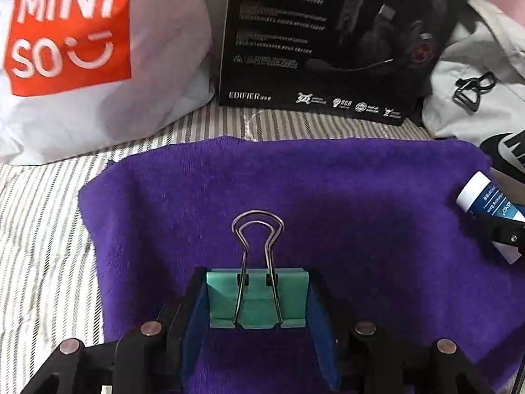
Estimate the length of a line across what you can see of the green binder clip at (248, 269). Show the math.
Physical size ≈ 3.6 cm
Opposite edges: (213, 269), (303, 269)
Size in the image = 303 - 213 = 90 px
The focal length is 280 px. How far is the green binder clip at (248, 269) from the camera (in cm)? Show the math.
Distance = focal length × physical size / size in the image = 280 × 3.6 / 90 = 11.2 cm
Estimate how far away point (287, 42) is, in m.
0.20
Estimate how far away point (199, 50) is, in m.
0.20
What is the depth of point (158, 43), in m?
0.14
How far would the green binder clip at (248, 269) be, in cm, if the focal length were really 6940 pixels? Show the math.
Distance = focal length × physical size / size in the image = 6940 × 3.6 / 90 = 277.6 cm
